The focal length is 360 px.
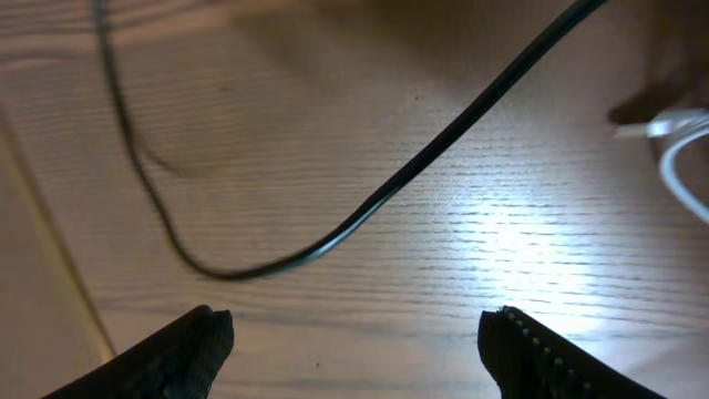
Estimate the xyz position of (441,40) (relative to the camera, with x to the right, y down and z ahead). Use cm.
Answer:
(3.9, -7.5, 16.7)

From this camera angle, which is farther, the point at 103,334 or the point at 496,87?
the point at 103,334

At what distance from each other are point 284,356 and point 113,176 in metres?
0.179

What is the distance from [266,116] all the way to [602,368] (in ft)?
0.612

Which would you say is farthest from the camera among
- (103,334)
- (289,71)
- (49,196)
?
(103,334)

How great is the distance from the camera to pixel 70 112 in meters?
0.238

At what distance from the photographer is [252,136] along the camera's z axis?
8.29 inches

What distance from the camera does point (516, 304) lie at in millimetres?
207

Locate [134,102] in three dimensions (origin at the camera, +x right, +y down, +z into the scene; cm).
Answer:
(-13.9, -6.1, 22.3)

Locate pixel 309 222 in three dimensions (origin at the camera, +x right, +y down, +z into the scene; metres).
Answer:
(-0.029, 0.014, 0.222)

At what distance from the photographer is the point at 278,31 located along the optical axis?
7.27 inches

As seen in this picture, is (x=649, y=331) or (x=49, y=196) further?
(x=49, y=196)

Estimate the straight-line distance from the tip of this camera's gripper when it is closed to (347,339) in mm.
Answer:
167

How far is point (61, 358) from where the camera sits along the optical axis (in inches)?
13.26

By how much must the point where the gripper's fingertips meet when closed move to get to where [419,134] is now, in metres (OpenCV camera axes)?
(0.033, -0.067, 0.091)

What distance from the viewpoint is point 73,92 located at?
232 millimetres

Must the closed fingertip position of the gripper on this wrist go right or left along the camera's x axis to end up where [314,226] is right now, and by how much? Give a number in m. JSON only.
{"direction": "left", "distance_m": 0.026}

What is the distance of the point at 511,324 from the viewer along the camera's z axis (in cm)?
8.6

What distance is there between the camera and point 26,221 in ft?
0.918

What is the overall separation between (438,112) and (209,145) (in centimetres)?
13.7

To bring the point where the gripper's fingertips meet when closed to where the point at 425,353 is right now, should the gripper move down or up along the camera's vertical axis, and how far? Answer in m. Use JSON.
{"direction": "down", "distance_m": 0.067}

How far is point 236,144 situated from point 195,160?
1.31 inches

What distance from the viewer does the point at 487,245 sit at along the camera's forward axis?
0.199 metres

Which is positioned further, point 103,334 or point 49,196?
point 103,334

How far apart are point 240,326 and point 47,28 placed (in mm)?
232

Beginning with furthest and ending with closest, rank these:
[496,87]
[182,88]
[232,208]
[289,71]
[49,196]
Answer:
[49,196]
[232,208]
[182,88]
[289,71]
[496,87]

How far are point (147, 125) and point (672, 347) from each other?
1.086 feet
